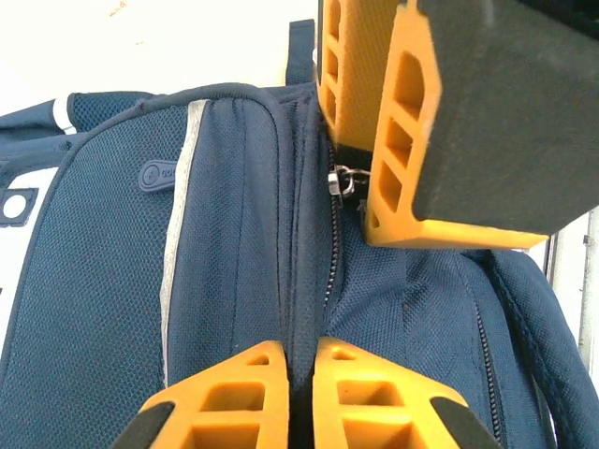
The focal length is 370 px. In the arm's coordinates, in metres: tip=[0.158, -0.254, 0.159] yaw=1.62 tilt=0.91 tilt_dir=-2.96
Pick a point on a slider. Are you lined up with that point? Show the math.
Slider: at (346, 178)
Spot straight below the gripper: (298, 355)
Gap right in the image ≈ 0.015 m
Gap up in the image ≈ 0.047 m
Image right, in the arm's axes = (cos(yaw), sin(yaw)) = (cos(1.62), sin(1.62)) = (-0.049, 0.999)
Image up, in the arm's axes = (-sin(yaw), cos(yaw)) = (-0.999, -0.049)
Move = gap right * image right + gap up * image up = 0.015 * (-0.049, 0.999) + 0.047 * (-0.999, -0.049) = (-0.048, 0.013) m
Goal = tip + move = (0.158, -0.254) + (-0.048, 0.013) = (0.110, -0.241) m
Distance to move = sqrt((-0.048)^2 + 0.013^2) = 0.050 m
Lined up (within 0.02 m)? 0.050 >= 0.02, so no
